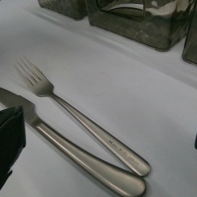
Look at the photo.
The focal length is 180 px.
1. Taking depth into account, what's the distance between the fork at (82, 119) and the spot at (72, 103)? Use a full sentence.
The distance of the fork at (82, 119) from the spot at (72, 103) is about 2.5 cm.
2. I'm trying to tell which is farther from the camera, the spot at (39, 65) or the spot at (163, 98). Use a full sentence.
Given the spot at (39, 65) and the spot at (163, 98), the farther one from the lens is the spot at (39, 65).
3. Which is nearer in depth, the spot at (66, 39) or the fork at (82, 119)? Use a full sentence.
In the depth comparison of the spot at (66, 39) and the fork at (82, 119), the closer one is the fork at (82, 119).
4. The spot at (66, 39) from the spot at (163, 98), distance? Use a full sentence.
distance from the spot at (66, 39) to the spot at (163, 98) is roughly 18.1 cm
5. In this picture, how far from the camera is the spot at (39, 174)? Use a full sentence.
The distance between the lens and the spot at (39, 174) is 14.2 cm.
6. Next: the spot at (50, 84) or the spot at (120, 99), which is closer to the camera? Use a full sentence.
Comparing the spot at (50, 84) with the spot at (120, 99), the nearer to the camera is the spot at (120, 99).
